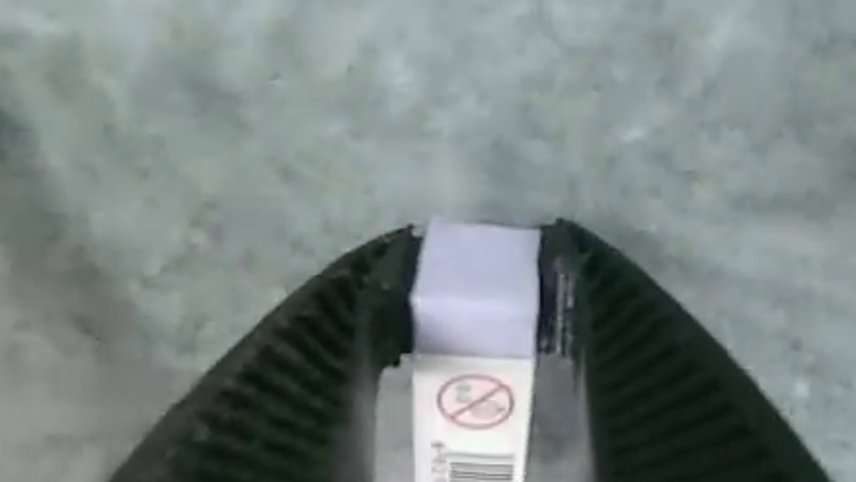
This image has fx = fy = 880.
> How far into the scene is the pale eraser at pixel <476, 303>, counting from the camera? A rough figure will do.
0.12 metres
